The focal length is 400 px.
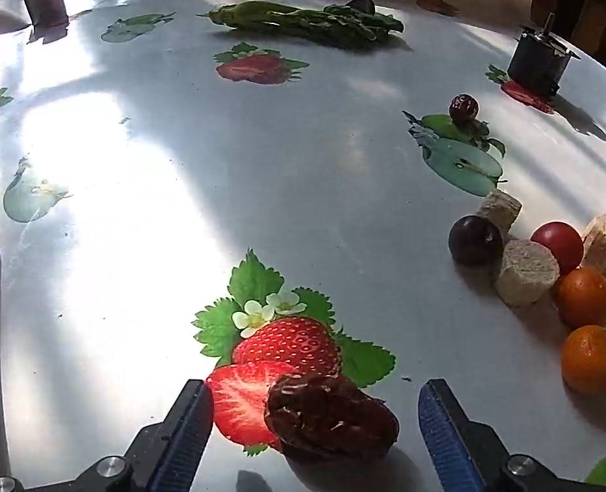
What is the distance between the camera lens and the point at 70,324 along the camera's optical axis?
0.152 m

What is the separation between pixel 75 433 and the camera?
0.122 meters

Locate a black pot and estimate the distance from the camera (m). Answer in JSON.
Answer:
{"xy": [540, 60], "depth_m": 0.326}

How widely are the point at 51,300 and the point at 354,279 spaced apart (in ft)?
0.467

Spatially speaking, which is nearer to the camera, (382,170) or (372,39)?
(382,170)

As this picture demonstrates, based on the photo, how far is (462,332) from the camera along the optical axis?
0.165m

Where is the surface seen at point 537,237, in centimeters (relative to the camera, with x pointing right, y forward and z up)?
(12.3, 18.4, 0.7)

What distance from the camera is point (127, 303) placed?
161 mm

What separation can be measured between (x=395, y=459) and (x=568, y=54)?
42.1 cm

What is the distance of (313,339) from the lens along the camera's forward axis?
0.158 metres

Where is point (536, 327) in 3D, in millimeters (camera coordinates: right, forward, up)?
(114, 170, -38)

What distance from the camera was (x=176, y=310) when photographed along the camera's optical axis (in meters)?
0.161

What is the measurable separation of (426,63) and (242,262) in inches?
11.50

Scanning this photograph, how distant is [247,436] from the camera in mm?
131

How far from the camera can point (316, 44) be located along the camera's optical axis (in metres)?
0.350

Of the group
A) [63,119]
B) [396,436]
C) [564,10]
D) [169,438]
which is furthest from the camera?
[564,10]

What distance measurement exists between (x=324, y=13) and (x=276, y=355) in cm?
33.5

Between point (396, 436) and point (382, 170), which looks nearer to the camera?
point (396, 436)

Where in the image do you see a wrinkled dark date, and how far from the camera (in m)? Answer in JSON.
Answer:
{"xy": [330, 416], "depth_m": 0.116}
